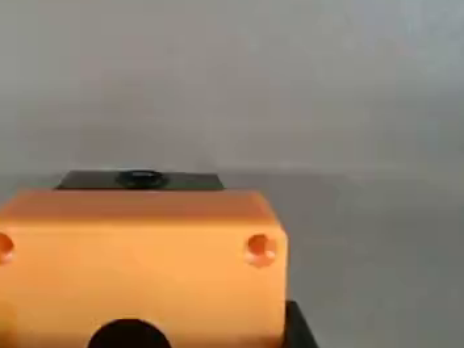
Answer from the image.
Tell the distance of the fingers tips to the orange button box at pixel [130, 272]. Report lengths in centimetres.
Approx. 4.0 centimeters
